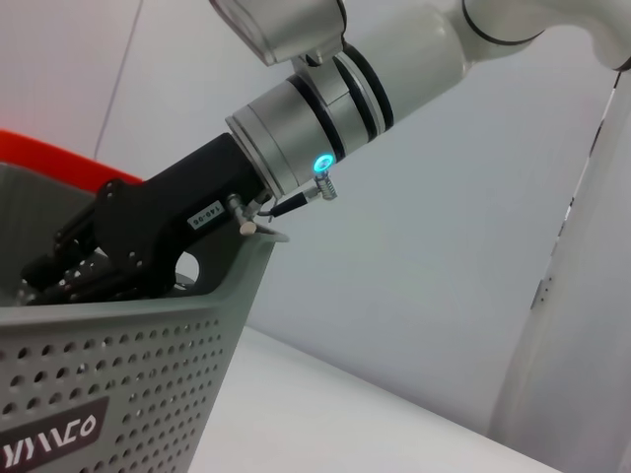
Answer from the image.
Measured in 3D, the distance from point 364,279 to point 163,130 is 37.1 cm.
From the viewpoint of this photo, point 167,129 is 63.7 cm away.
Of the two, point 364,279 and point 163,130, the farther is point 364,279.
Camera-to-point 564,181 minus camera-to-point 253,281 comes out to 44.4 cm.
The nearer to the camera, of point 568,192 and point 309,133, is point 309,133.
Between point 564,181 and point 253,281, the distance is 58.6 cm.
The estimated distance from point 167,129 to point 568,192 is 51.9 cm.
